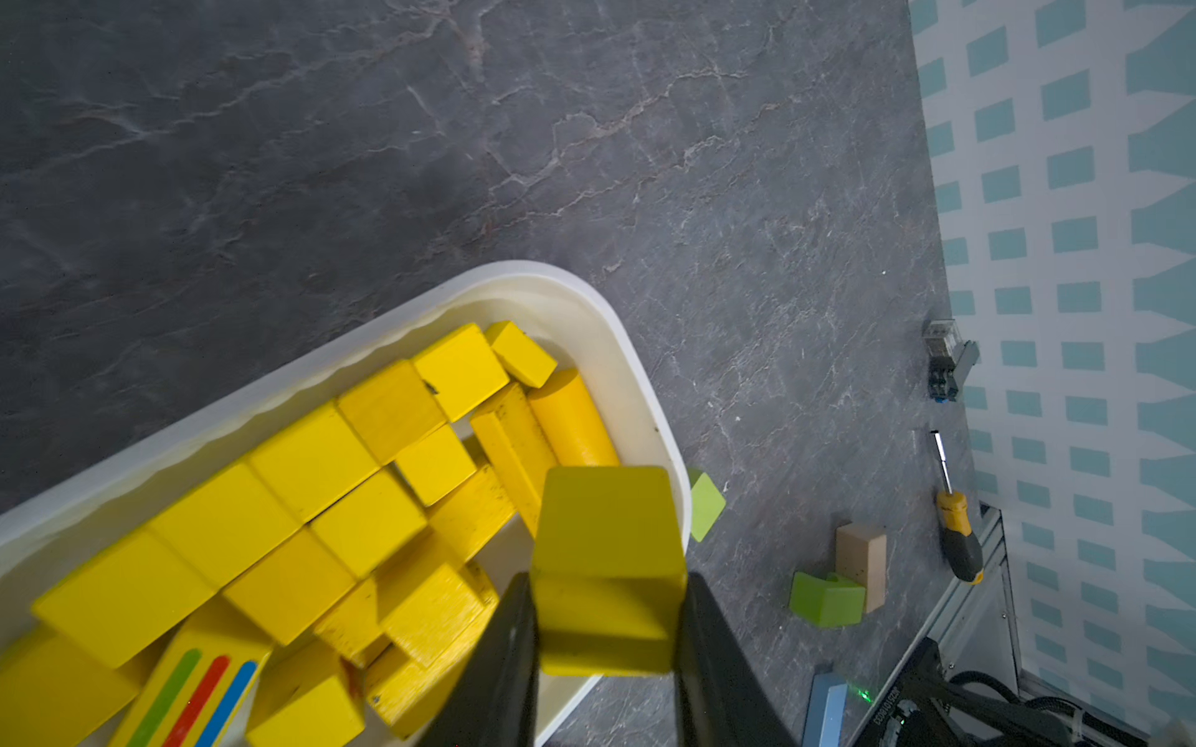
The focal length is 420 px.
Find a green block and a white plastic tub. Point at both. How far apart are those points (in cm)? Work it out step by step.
Green block: at (828, 602), depth ≈ 32.5 cm
White plastic tub: at (159, 462), depth ≈ 11.0 cm
Offset in the image plane ≈ 32.9 cm
Depth offset = 32.5 - 11.0 = 21.5 cm
Straight-line distance = sqrt(offset in the image plane^2 + depth offset^2) = sqrt(32.9^2 + 21.5^2) = 39.3 cm
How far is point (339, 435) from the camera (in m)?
0.156
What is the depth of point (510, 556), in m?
0.216
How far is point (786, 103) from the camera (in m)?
0.320
